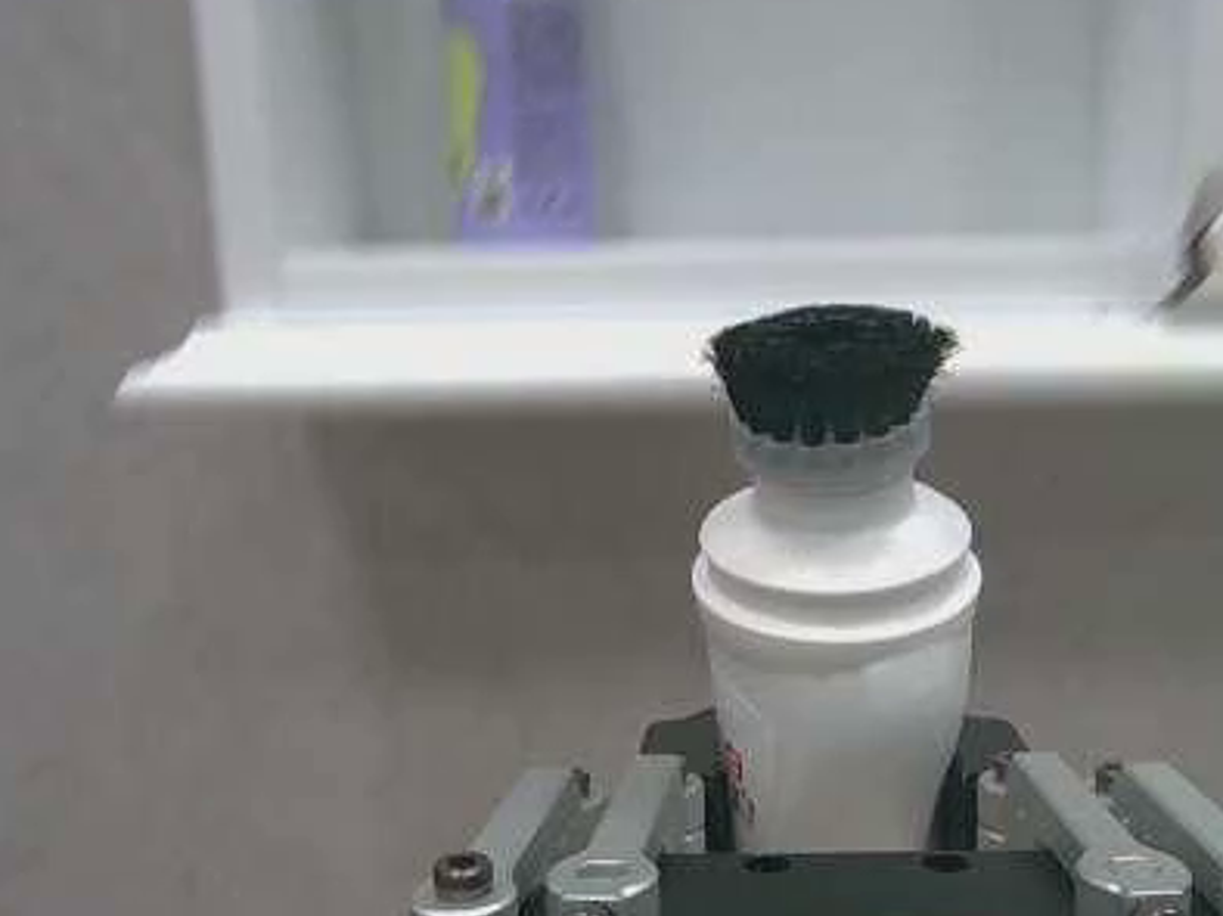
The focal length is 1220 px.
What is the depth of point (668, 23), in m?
0.436
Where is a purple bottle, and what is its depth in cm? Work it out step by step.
Pixel: (523, 156)
Edges: (448, 48), (582, 44)
Apparent size = √((582 - 448)² + (48 - 44)²) = 134 px
Actual size ≈ 4.2 cm
Distance = focal length · actual size / apparent size = 1220 · 4.2 / 134 = 38.2 cm
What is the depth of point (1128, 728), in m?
0.495
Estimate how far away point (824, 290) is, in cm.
36.0
